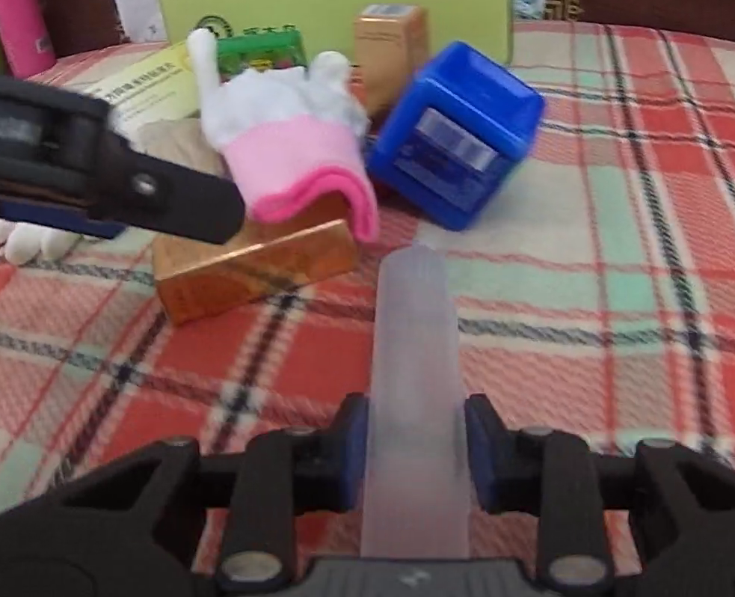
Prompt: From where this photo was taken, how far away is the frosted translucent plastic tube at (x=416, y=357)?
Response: 15.1 cm

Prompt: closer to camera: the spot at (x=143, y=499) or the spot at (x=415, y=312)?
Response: the spot at (x=143, y=499)

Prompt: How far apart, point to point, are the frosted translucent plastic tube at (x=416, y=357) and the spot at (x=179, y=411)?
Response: 8.6 cm

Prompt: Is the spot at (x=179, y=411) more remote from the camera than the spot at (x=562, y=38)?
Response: no

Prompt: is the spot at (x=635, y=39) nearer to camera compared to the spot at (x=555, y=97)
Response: no

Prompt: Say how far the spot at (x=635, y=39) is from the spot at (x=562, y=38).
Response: 6.5 cm

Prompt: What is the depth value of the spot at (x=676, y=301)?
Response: 19.2 cm

